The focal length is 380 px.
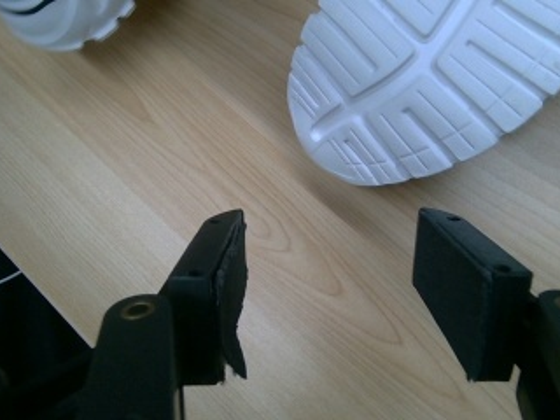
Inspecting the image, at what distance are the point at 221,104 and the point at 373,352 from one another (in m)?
0.17

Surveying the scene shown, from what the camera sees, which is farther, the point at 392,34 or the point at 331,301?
the point at 331,301

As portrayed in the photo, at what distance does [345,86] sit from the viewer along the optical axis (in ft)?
0.55

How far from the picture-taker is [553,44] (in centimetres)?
12.6

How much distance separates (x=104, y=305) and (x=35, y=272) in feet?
0.16

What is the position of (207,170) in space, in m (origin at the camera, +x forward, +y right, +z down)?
(0.227, -0.042, -0.023)

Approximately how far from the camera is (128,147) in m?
0.24

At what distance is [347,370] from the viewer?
0.642 feet

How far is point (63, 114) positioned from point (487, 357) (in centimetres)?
26.8

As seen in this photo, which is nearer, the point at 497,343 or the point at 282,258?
the point at 497,343

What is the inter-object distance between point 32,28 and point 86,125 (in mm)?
57

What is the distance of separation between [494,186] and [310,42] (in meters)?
0.12

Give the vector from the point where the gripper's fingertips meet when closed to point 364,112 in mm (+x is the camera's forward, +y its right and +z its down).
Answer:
(53, 23, -49)

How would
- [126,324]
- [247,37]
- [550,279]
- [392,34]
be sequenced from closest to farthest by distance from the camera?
[126,324] → [392,34] → [550,279] → [247,37]

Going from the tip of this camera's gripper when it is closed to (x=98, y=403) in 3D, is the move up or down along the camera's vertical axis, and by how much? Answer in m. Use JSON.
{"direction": "down", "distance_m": 0.018}

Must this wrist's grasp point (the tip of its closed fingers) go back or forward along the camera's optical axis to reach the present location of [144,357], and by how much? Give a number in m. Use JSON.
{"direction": "back", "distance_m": 0.055}

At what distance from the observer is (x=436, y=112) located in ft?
0.48

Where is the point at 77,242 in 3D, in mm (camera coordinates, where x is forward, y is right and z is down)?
(234, -121, 19)

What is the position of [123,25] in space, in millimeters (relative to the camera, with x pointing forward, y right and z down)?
(253, -102, -121)

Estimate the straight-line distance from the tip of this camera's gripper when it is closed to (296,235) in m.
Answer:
0.10

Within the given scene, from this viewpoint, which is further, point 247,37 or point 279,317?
point 247,37

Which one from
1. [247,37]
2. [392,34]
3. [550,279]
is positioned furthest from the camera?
[247,37]

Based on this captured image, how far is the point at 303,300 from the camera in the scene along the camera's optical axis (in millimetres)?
205

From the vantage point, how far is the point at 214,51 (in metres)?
0.24

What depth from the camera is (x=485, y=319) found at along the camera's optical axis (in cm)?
7.1

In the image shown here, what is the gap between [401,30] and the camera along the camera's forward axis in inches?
5.92

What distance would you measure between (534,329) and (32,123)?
0.949 ft
